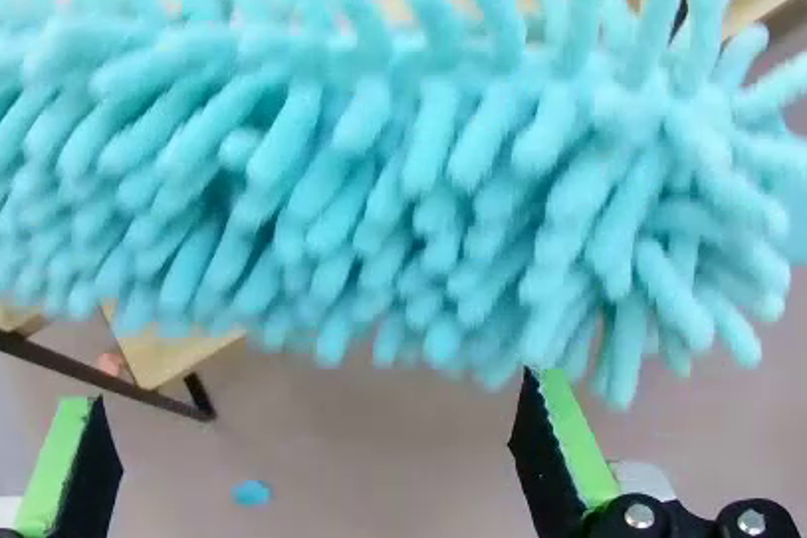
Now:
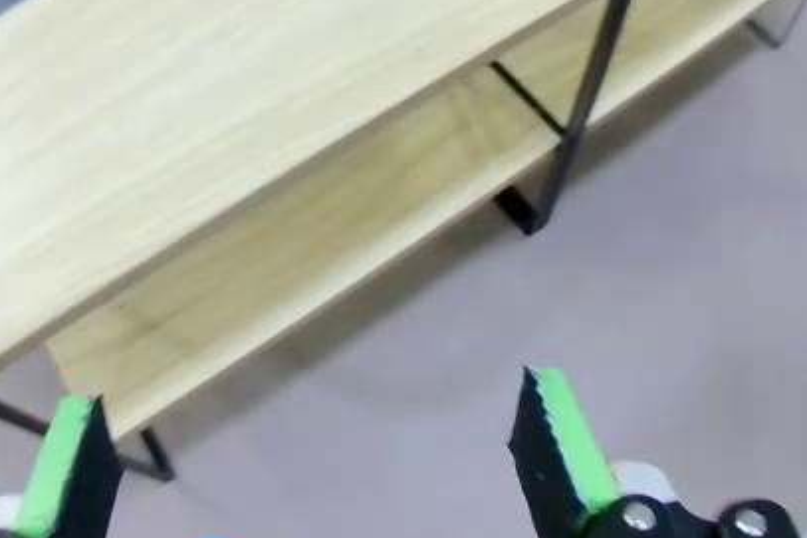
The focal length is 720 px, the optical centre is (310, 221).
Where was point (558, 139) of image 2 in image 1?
hidden
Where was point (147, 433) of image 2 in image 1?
[189, 378]
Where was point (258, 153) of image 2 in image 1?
hidden
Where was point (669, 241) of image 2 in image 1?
hidden
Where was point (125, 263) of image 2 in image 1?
hidden
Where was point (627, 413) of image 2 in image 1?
[672, 373]
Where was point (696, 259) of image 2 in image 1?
hidden
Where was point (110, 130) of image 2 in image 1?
hidden
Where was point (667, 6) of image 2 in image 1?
out of view
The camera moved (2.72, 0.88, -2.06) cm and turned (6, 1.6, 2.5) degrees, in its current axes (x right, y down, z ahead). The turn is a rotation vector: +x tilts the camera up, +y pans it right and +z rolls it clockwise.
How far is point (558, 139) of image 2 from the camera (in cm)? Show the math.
Same point in image 1: hidden, so can't triangulate
Depth ≈ 51.6 cm
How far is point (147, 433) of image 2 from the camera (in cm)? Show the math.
Same point in image 1: (189, 378)
Lens distortion: too large to triangulate
Depth ≈ 61.8 cm
